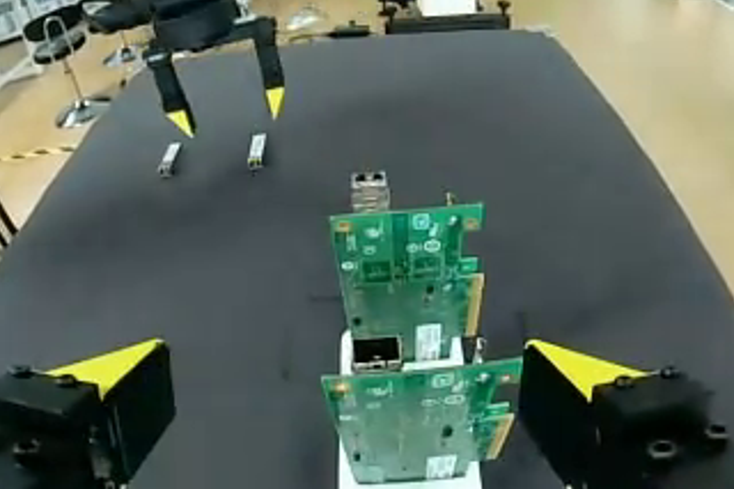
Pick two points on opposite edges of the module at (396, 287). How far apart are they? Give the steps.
Actual size ≈ 6.6 cm
Endpoints: (343, 292), (480, 281)
Size in pixels = √((480 − 343)² + (292 − 281)²) = 137 px
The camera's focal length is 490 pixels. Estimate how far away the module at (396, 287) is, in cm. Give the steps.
Depth = focal length × actual size / size in pixels = 490 × 6.6 / 137 = 23.6 cm
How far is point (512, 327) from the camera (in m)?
0.313
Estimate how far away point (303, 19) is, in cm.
285.1
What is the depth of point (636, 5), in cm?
285.2
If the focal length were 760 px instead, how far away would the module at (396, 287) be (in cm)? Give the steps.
Depth = focal length × actual size / size in pixels = 760 × 6.6 / 137 = 36.6 cm
